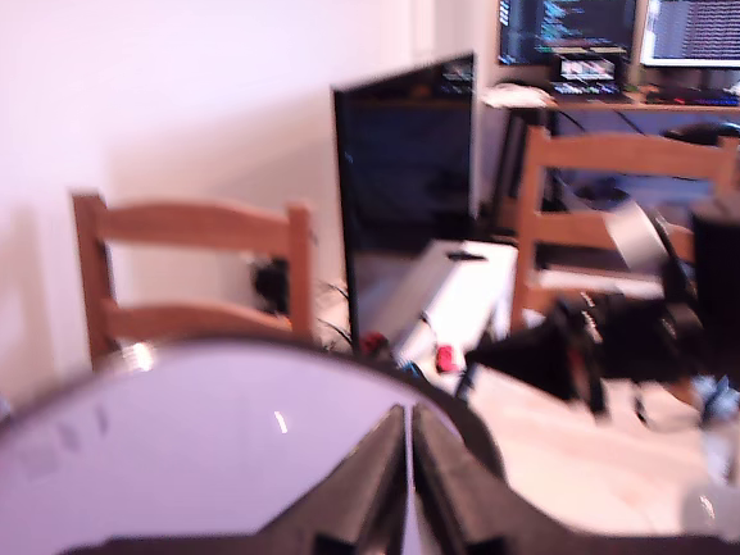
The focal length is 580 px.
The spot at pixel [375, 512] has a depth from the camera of 0.086 m.
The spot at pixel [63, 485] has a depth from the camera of 0.249 m.
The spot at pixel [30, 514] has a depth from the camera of 0.234 m.
